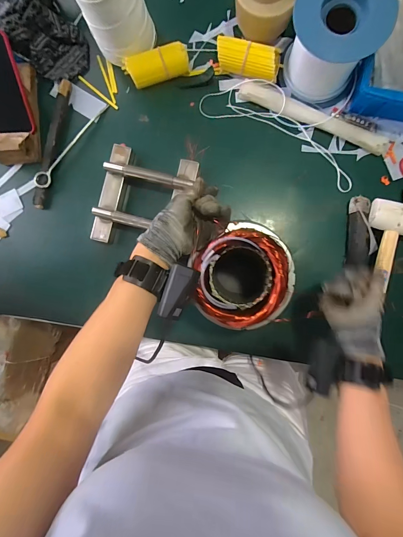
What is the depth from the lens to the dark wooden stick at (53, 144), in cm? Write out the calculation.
Opposite edges: (66, 80), (38, 208)
Real size across the line of sight: about 26.9 cm
Apparent size = sqrt((66 - 38)^2 + (208 - 80)^2) = 131 px
Focal length: about 290 px
Depth = focal length * real size / apparent size = 290 * 26.9 / 131 = 59.5 cm
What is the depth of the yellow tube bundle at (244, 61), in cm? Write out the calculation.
Opposite edges: (216, 52), (279, 64)
Real size across the line of sight: about 12.4 cm
Apparent size = sqrt((279 - 216)^2 + (64 - 52)^2) = 64 px
Depth = focal length * real size / apparent size = 290 * 12.4 / 64 = 56.2 cm
